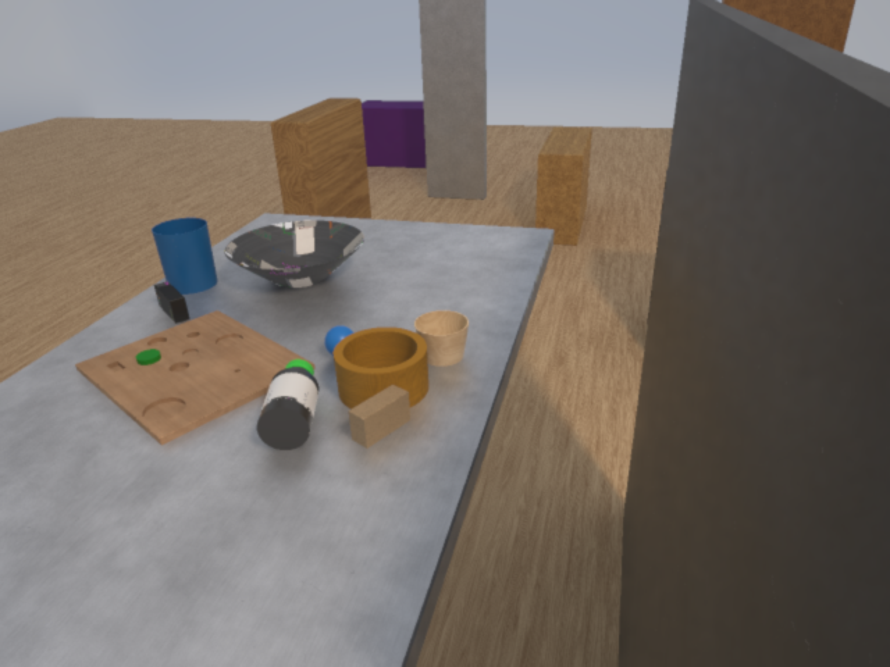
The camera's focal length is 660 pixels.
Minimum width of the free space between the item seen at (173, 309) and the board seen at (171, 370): 2cm
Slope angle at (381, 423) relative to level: 90 deg
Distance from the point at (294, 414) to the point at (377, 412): 7cm
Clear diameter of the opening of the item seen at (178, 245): 7cm
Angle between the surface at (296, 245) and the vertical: 49 deg
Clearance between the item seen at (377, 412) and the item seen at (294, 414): 3cm
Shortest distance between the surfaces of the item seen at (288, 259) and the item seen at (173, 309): 8cm
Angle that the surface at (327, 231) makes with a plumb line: 47 deg
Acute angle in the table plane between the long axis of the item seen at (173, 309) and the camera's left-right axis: 52 deg
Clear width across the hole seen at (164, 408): 4cm
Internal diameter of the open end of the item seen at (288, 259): 19cm
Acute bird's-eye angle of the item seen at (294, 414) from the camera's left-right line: 87 deg
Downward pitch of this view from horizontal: 28 deg
